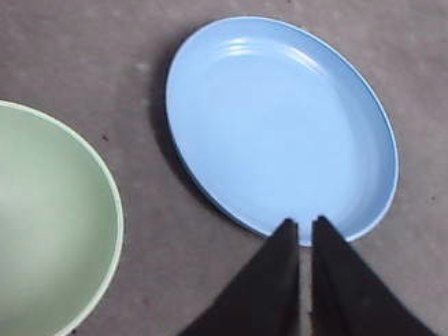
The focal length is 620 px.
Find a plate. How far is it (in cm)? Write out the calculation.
Pixel: (281, 124)
Edge pixels: (187, 38), (373, 226)
Size in the image = √((373 − 187)² + (226 − 38)²) = 264 px
True size ≈ 19.7 cm
Depth = focal length × true size / size in the image = 620 × 19.7 / 264 = 46.3 cm
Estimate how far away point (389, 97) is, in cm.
60.2
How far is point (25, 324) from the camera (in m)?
0.321
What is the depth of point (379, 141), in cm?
52.4
